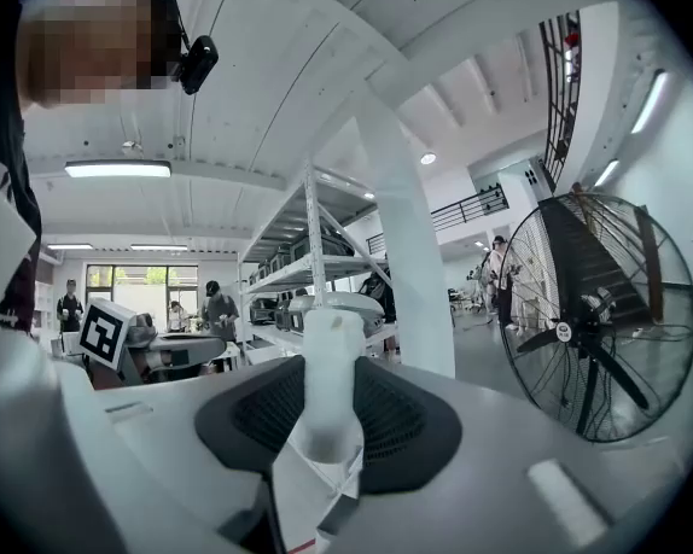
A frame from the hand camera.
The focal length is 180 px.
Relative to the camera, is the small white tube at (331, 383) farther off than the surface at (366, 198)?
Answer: No.
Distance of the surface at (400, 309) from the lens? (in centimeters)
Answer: 93.3 centimeters.
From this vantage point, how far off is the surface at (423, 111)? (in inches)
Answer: 127.4 inches.
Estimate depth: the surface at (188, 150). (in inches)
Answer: 48.1 inches.
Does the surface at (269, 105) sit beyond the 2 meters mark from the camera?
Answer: No.
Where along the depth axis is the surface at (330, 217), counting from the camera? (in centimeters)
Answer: 80.3 centimeters.
